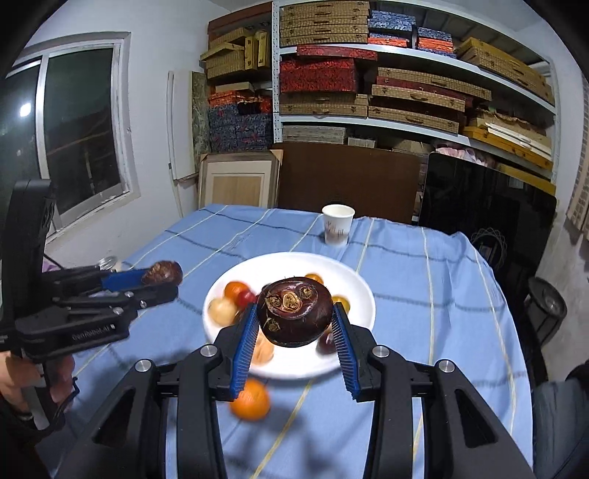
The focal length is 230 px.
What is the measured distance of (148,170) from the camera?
1187mm

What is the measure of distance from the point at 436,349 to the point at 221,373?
329 mm

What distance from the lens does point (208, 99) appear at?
1.386m

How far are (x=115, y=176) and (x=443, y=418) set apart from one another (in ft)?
5.332

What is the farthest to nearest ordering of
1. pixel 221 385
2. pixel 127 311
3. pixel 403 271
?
1. pixel 403 271
2. pixel 127 311
3. pixel 221 385

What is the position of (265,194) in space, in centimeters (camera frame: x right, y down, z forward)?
(-19.2, -35.6, 139.2)

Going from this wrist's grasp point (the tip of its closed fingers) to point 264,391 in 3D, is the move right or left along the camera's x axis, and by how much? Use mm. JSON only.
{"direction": "left", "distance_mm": 35}

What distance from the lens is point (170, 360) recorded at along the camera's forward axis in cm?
26.6

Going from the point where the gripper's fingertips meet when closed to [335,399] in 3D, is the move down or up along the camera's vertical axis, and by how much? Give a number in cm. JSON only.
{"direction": "down", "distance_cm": 14.3}

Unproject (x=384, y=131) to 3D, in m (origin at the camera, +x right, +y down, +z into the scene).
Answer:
(0.524, -0.714, 1.142)

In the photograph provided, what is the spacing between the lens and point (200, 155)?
1528 mm

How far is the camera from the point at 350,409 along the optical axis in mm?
216

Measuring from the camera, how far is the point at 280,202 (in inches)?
56.86

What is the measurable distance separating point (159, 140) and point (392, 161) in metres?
1.469

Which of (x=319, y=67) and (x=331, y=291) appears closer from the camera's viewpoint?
(x=331, y=291)

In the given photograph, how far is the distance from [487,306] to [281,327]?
1.457ft

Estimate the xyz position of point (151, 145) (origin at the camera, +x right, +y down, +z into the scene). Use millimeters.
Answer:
(-941, -690, 1138)

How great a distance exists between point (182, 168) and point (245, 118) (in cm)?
58.5

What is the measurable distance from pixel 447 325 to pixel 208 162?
166.5cm

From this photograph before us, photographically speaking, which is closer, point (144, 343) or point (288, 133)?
point (144, 343)

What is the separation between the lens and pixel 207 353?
7.1 centimetres

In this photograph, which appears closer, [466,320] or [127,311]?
[127,311]

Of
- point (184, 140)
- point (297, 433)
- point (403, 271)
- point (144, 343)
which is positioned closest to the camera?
point (297, 433)

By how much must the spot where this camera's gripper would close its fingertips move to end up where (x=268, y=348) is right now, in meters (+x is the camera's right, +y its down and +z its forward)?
(-0.035, 0.083, 0.132)

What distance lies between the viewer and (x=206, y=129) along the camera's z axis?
1.495 meters

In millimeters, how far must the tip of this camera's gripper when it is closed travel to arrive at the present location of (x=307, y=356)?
184

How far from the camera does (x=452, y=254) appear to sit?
18.93 inches
